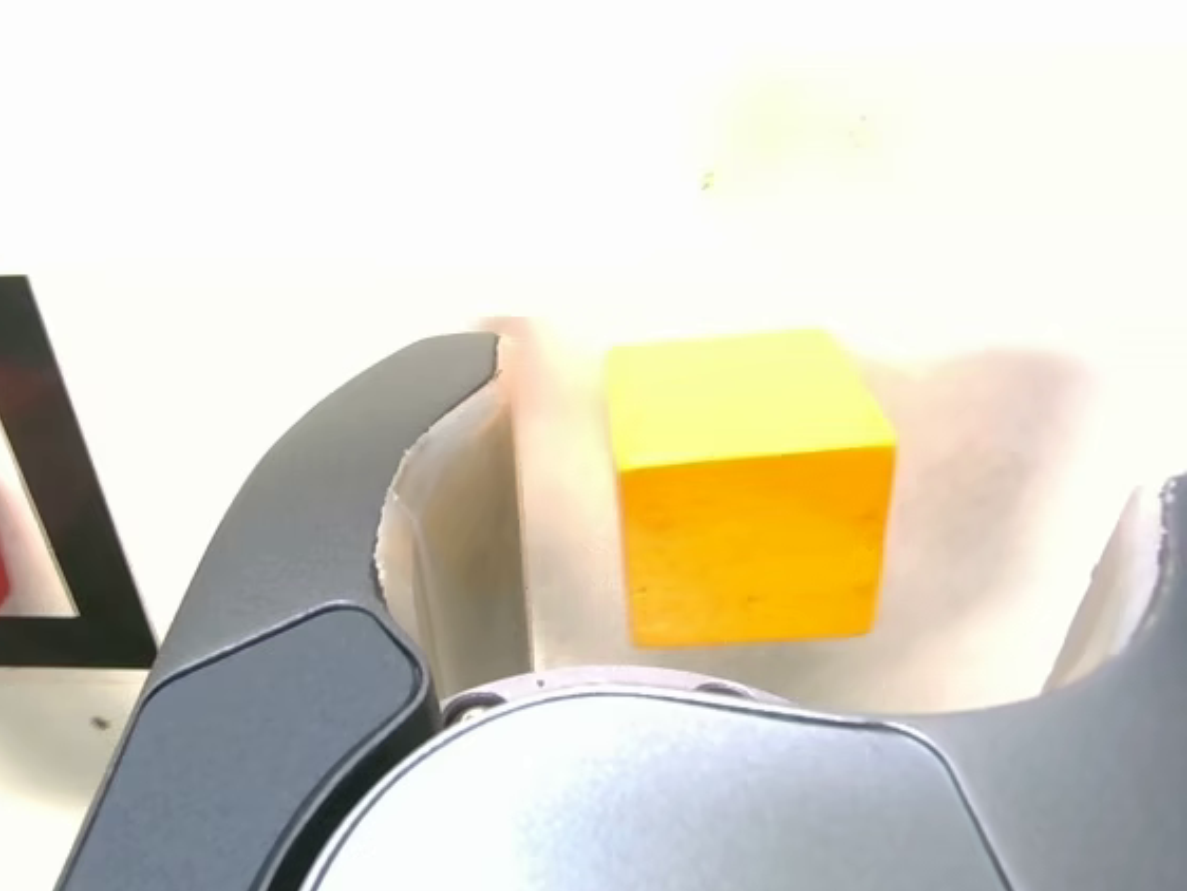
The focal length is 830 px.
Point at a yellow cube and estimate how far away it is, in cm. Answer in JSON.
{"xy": [752, 444], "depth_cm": 12.3}
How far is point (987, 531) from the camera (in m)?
0.172
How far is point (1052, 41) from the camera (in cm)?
12.6
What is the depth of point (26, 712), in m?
0.221
